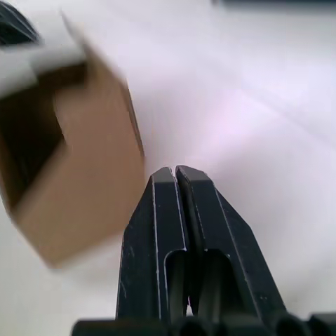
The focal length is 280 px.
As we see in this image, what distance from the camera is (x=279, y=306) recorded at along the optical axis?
0.190ft

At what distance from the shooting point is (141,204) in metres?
0.07

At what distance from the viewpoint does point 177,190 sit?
0.07 m

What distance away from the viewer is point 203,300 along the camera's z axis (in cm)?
6.3

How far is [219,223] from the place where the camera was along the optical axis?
65 millimetres

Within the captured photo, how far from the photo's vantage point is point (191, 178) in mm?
78

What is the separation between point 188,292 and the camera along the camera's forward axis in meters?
0.07

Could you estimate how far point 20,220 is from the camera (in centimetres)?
11.4
